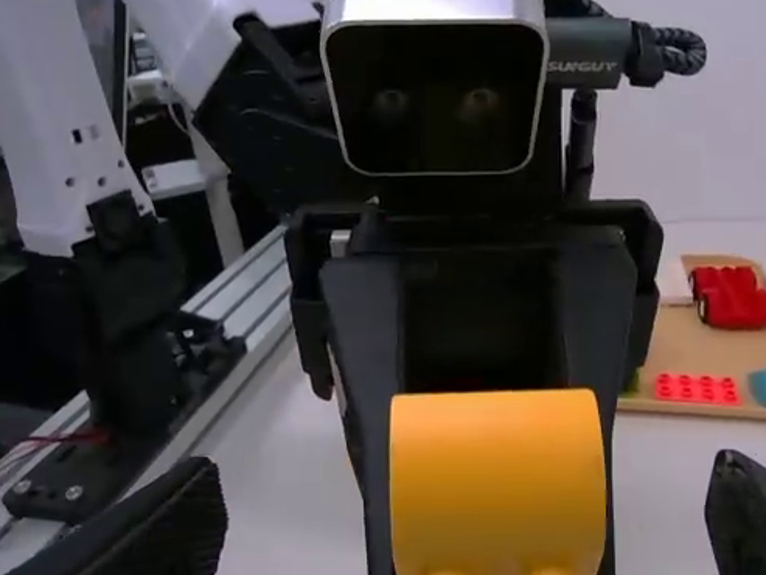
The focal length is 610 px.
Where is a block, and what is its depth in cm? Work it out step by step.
Pixel: (499, 491)
Edges: (390, 508), (605, 508)
Size in pixels = 605 - 390 = 215 px
True size ≈ 3.1 cm
Depth = focal length * true size / size in pixels = 610 * 3.1 / 215 = 8.8 cm
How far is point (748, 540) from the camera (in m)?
0.081
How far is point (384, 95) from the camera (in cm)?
12.1
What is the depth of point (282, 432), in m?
0.495
